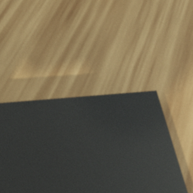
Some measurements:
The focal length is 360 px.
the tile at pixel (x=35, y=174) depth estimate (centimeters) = 13
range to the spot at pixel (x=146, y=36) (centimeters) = 19
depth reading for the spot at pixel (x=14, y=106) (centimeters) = 15
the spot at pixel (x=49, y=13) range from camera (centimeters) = 19
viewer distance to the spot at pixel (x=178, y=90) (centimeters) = 17
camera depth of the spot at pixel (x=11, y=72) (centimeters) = 16
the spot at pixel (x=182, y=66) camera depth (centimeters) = 18
